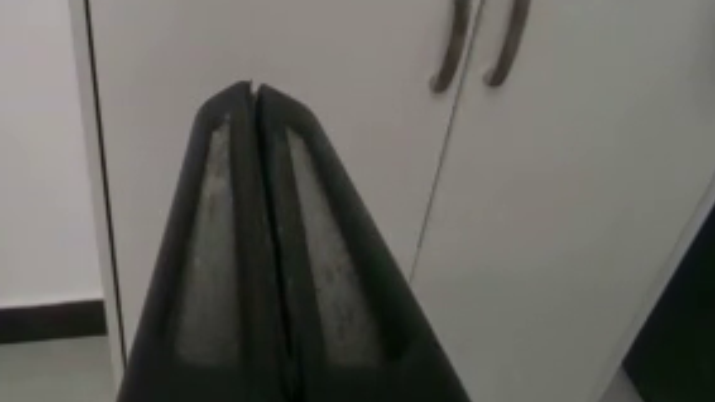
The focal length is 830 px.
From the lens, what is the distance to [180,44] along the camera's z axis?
0.557m

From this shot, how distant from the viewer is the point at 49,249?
1.116m

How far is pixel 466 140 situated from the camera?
0.716m

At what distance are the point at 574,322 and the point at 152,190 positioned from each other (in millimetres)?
528

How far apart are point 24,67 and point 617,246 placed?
0.664 m

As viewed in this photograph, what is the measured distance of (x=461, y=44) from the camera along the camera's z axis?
62.0cm

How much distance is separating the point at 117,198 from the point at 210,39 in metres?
0.164

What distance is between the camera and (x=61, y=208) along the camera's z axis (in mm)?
1068

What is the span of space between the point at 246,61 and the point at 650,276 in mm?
540

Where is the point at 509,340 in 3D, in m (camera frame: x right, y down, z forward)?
(0.157, 0.151, 0.967)

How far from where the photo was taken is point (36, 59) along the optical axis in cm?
89.4

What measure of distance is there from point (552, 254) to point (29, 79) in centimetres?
60.0

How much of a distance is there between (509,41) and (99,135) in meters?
0.311

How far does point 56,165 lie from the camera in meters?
1.015

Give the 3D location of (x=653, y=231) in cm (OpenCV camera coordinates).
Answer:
(27.8, 2.7, 88.1)

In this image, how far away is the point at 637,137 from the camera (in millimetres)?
776

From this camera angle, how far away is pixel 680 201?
2.818 feet

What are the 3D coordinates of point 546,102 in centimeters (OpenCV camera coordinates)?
(14.8, -8.1, 71.2)
